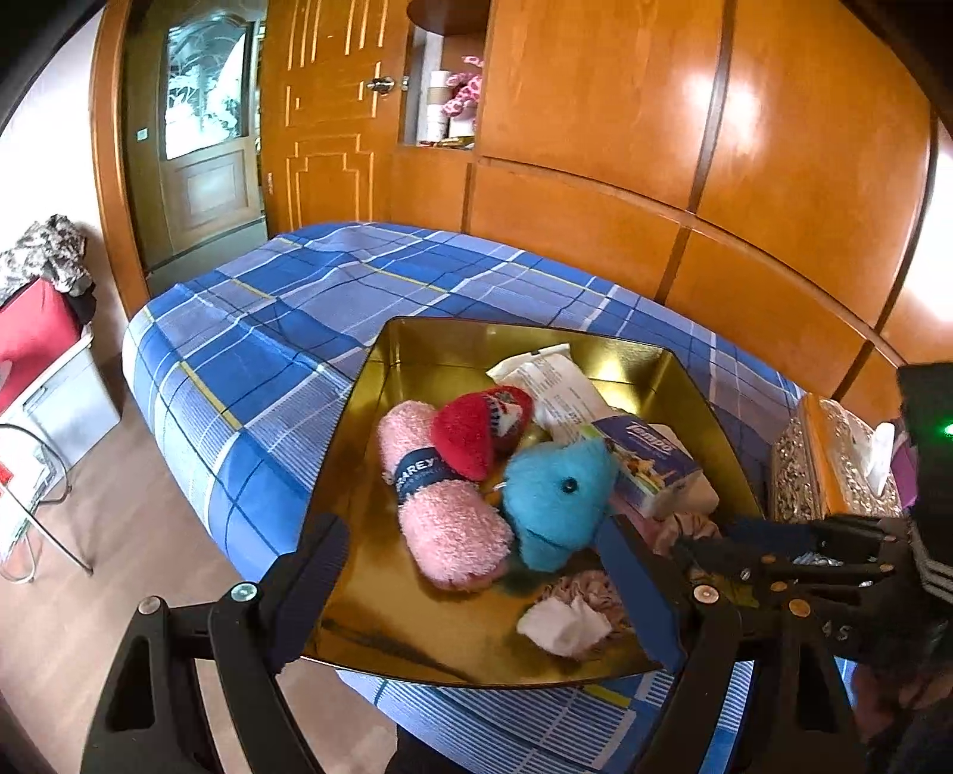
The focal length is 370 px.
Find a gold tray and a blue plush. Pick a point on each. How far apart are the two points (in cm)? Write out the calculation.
Gold tray: pixel (385, 621), depth ≈ 17.9 cm
Blue plush: pixel (557, 490), depth ≈ 19.2 cm
Offset in the image plane ≈ 12.1 cm
Depth offset = 19.2 - 17.9 = 1.3 cm
Distance = √(offset in the image plane² + depth offset²) = √(12.1² + 1.3²) = 12.2 cm
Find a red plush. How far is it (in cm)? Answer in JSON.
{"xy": [481, 425], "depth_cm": 21.9}
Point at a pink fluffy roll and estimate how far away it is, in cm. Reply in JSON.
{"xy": [458, 539], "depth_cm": 17.8}
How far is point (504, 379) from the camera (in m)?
0.301
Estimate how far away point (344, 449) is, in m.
0.224
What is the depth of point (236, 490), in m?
0.240
